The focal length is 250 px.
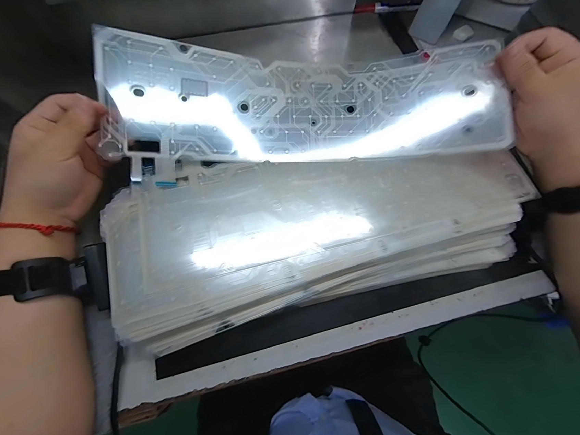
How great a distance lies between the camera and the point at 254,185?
27.8 cm

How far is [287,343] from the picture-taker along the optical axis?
28.0cm

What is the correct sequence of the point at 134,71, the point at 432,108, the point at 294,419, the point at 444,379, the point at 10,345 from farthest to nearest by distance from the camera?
the point at 444,379, the point at 294,419, the point at 432,108, the point at 134,71, the point at 10,345

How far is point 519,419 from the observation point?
3.521 feet

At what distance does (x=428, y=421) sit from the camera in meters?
0.43

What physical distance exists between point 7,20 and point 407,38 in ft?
1.87

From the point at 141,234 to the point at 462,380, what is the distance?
155.9 centimetres

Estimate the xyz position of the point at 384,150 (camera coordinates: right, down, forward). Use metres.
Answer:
(0.111, -0.079, 0.296)

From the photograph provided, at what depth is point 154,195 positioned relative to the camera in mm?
272

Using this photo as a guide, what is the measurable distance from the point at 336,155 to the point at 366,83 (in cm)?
9.6

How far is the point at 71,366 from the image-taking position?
0.24 metres

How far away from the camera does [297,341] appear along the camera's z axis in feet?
0.93

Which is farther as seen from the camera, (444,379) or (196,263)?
(444,379)

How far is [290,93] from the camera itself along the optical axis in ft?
0.98

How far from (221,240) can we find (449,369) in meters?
1.49

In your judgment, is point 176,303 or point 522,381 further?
point 522,381

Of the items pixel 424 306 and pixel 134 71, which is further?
pixel 424 306

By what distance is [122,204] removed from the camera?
0.27 m

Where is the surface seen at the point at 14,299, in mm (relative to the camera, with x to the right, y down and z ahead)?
(-233, 69, 213)

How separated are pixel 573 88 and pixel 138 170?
0.43m

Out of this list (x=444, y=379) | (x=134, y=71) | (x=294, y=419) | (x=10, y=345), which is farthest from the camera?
(x=444, y=379)

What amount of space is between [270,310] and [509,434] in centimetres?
152.9

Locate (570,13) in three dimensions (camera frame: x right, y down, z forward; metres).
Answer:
(0.361, -0.263, 0.324)
